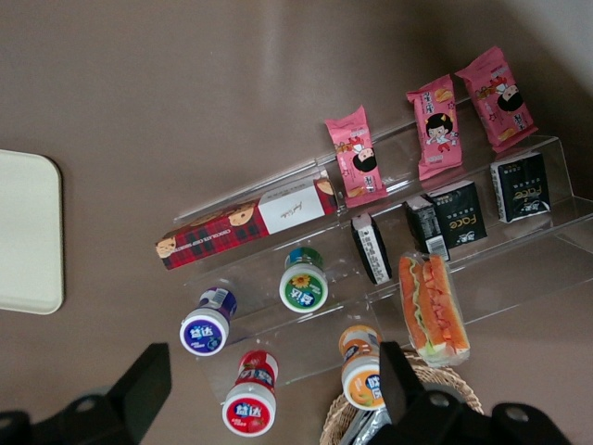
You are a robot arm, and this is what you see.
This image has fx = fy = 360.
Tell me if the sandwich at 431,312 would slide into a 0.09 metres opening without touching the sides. yes
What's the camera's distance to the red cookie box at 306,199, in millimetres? approximately 435 millimetres
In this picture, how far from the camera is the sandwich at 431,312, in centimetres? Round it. approximately 34 centimetres
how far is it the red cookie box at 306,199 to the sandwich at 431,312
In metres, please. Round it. approximately 0.19 metres
